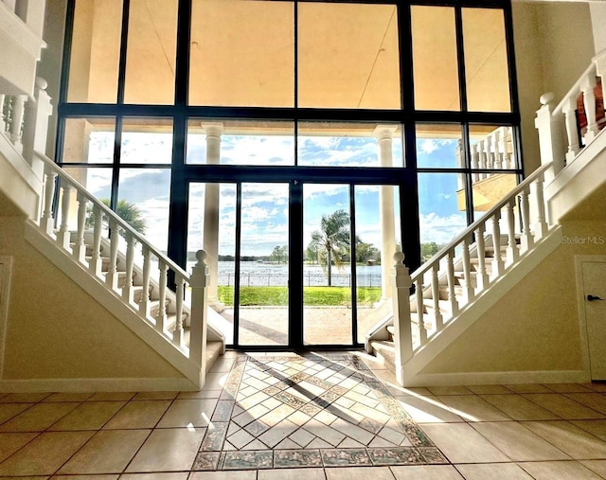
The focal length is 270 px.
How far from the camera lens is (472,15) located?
421cm

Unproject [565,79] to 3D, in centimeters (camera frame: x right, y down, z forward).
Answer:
(372, -228, 388)

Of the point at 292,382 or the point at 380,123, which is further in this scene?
the point at 380,123

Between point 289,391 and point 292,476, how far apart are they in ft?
3.18

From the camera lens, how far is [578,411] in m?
2.10

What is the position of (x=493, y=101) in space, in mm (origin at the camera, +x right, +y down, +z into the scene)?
(2859, -2071, 4109)

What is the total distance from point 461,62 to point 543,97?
181 centimetres

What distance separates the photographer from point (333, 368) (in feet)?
9.75

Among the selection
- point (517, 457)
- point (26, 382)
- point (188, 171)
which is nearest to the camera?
point (517, 457)

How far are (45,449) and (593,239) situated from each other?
4697 millimetres

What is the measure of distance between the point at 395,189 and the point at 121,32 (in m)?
4.47

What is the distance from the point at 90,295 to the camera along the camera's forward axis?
245cm

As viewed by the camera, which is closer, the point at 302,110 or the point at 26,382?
the point at 26,382

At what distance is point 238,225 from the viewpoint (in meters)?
3.69

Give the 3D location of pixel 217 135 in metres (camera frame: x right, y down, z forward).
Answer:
(-1.20, -1.46, 3.85)

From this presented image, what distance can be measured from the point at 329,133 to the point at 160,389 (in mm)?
3652

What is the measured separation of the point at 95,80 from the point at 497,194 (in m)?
5.93

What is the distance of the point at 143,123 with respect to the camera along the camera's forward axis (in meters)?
3.83

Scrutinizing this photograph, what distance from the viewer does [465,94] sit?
13.4 ft

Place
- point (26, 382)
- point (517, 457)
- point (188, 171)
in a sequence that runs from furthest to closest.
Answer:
point (188, 171), point (26, 382), point (517, 457)

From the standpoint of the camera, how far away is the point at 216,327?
348 cm

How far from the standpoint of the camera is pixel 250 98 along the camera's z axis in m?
3.95

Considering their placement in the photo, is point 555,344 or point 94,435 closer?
point 94,435
